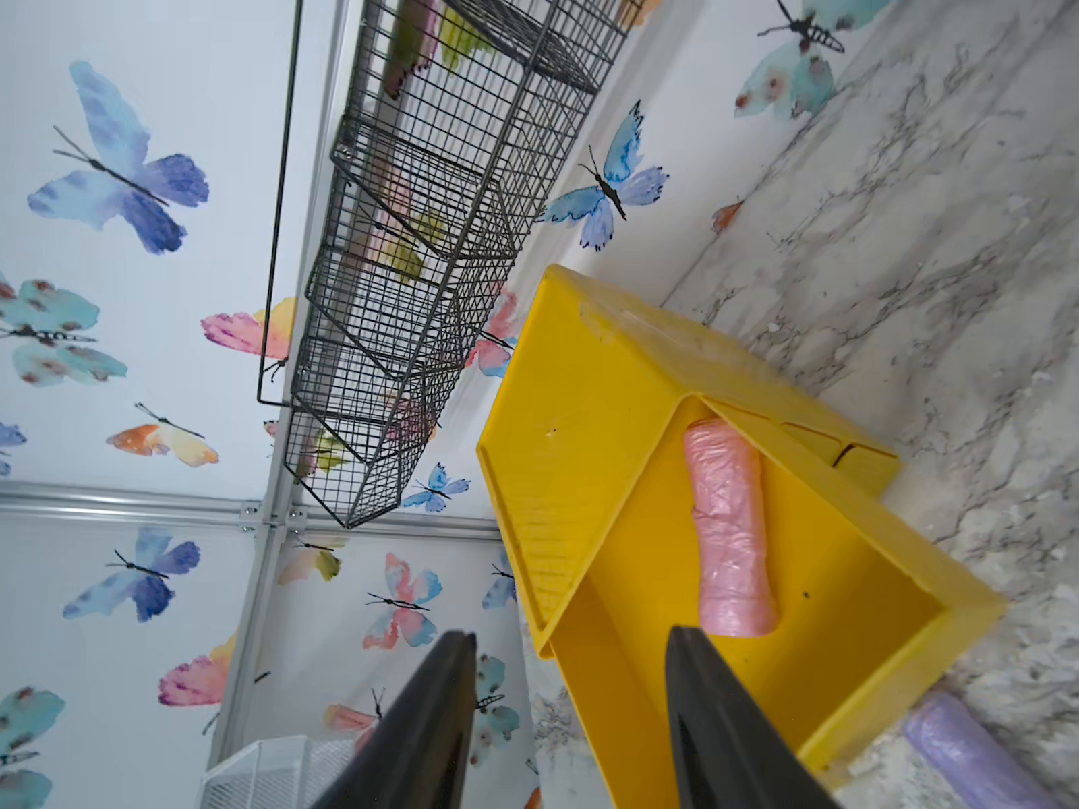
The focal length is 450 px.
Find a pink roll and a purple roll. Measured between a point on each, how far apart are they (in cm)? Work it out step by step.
Pink roll: at (738, 608), depth ~ 22.1 cm
Purple roll: at (989, 779), depth ~ 24.5 cm
Offset in the image plane ~ 17.5 cm
Depth offset = 24.5 - 22.1 = 2.4 cm
Total distance = sqrt(offset in the image plane**2 + depth offset**2) = sqrt(17.5**2 + 2.4**2) = 17.7 cm
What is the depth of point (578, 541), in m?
0.27
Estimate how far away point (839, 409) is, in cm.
37.8
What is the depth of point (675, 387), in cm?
22.6
